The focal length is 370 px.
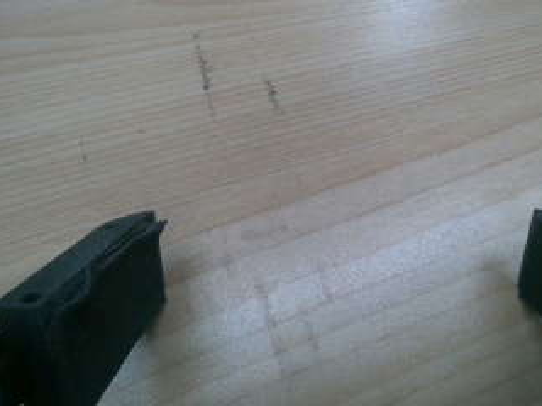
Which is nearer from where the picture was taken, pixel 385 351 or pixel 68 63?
pixel 385 351

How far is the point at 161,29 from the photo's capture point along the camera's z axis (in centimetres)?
14.6

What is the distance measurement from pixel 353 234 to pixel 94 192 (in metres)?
0.08

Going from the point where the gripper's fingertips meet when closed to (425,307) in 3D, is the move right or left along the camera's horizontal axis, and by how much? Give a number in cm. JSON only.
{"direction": "right", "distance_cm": 2.1}

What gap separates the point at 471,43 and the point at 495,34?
11mm

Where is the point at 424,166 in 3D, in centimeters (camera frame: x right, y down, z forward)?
(4.8, -1.1, 11.1)

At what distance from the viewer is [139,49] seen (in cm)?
14.2

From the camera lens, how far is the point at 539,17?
0.14 metres

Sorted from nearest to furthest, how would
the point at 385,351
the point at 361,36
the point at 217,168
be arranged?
the point at 385,351 < the point at 217,168 < the point at 361,36

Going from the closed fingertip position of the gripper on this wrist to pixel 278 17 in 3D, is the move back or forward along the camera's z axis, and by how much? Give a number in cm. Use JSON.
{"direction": "forward", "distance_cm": 3.3}

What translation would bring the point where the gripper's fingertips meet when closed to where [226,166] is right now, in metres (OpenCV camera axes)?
(-0.033, -0.019, 0.004)

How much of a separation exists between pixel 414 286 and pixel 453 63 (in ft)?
0.28

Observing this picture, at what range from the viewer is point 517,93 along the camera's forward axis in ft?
0.40

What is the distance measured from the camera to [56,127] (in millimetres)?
128

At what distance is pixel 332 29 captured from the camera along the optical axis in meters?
0.14

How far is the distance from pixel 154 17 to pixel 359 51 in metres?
0.08

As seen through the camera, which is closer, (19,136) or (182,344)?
(182,344)

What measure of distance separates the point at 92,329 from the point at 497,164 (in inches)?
4.54

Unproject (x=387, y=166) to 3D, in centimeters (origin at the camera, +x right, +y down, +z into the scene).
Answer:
(3.6, -1.1, 11.2)

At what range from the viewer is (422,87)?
0.408ft

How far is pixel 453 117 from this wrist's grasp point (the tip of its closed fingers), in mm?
55

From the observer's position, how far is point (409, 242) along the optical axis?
0.329ft

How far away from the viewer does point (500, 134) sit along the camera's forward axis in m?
0.11

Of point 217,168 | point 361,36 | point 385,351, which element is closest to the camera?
point 385,351

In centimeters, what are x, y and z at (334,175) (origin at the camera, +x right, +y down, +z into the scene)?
(2.0, -0.9, 11.2)

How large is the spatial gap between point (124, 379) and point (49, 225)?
0.05 metres

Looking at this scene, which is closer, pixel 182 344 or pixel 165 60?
pixel 182 344
